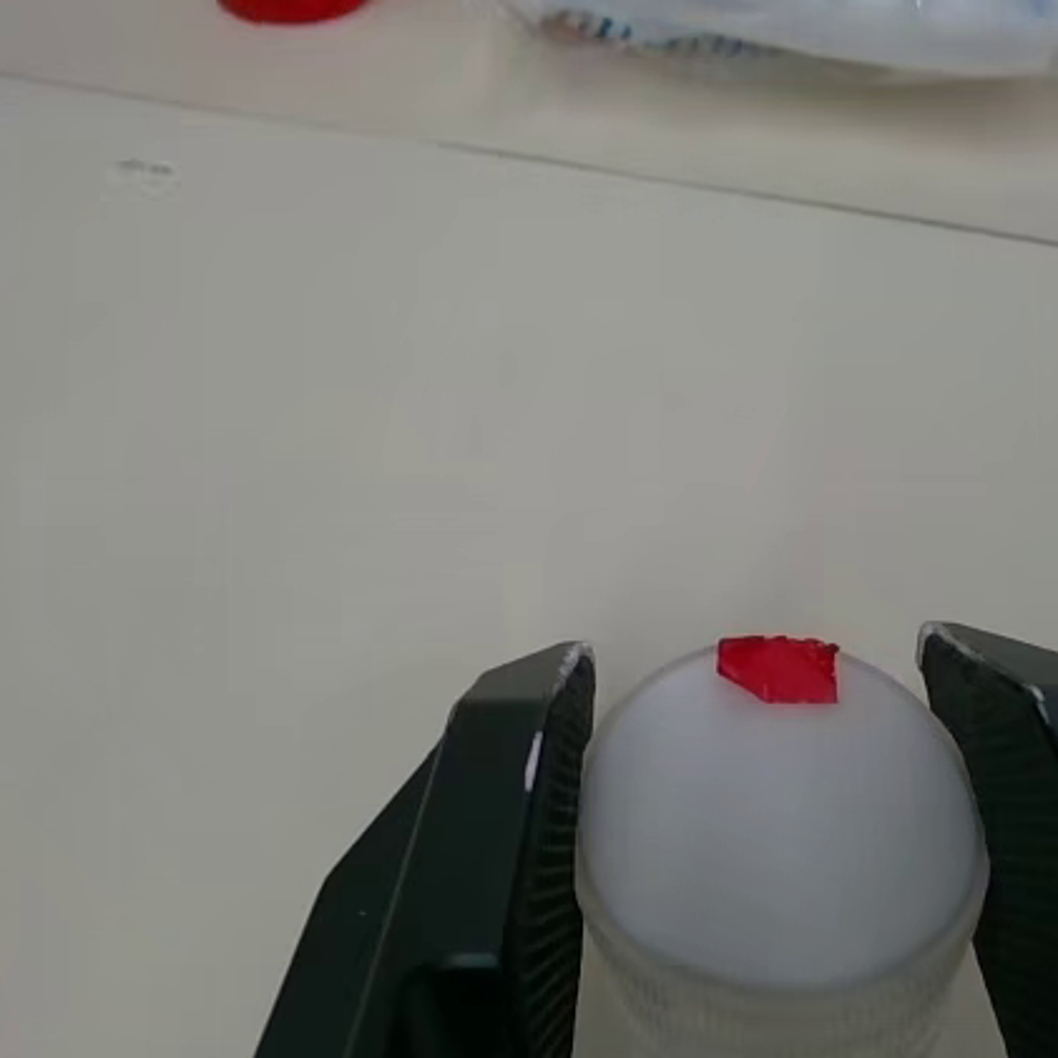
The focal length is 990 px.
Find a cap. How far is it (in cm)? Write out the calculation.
Location: (780, 870)
Opposite edges: (578, 868), (984, 892)
Apparent size = √((984 - 578)² + (892 - 868)²) = 407 px
Real size ≈ 3.2 cm
Depth = focal length · real size / apparent size = 990 · 3.2 / 407 = 7.8 cm
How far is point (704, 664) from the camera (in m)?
0.091
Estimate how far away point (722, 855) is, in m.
0.077
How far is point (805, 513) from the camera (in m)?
0.139
